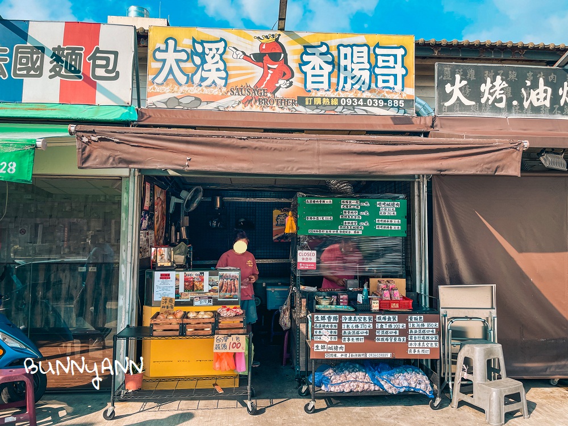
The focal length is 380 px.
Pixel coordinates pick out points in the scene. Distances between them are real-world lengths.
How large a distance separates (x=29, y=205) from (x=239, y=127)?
3175 mm

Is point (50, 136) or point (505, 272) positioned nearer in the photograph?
point (50, 136)

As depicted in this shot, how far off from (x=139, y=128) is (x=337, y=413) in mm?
4036

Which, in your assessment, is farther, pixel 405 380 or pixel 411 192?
pixel 411 192

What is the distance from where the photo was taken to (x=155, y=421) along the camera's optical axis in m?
4.24

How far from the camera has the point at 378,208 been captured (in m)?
5.40

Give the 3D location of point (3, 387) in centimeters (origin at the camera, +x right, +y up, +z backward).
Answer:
(-328, -204, -441)

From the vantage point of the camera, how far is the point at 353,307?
493cm

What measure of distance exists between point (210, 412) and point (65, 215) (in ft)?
10.8

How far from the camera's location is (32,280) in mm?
5246

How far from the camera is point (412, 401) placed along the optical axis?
4754 mm

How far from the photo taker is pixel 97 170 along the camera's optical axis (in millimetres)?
5082

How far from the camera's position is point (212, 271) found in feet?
17.1

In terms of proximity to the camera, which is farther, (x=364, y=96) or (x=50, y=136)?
(x=364, y=96)

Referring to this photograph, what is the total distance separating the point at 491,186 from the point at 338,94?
2579 mm

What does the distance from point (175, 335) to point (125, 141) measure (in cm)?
230

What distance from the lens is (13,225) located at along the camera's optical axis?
5.28m

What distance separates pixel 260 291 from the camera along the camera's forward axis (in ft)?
26.3

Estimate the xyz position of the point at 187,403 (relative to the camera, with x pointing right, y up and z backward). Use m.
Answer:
(-1.20, -2.36, -4.68)

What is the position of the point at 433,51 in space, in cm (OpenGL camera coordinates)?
(284, 305, -715)

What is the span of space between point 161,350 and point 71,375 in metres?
1.32
